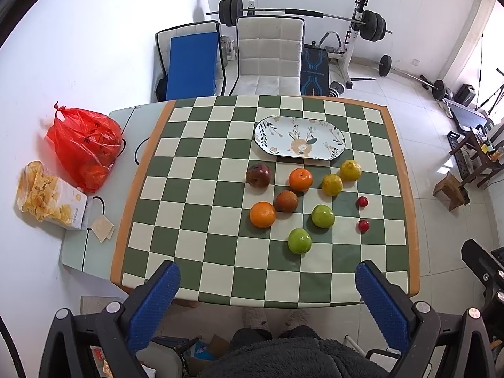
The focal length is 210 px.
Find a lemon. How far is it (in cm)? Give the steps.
Location: (331, 184)
Opposite edges: (332, 173), (332, 196)
Apparent size = 196 − 173 = 23 px
True size ≈ 5.8 cm
Distance = focal length × true size / apparent size = 210 × 5.8 / 23 = 53.0 cm
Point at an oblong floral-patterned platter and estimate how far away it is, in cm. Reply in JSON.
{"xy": [281, 136], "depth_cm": 63.9}
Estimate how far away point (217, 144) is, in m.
0.64
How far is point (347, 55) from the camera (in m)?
1.74
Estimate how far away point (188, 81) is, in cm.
103.9
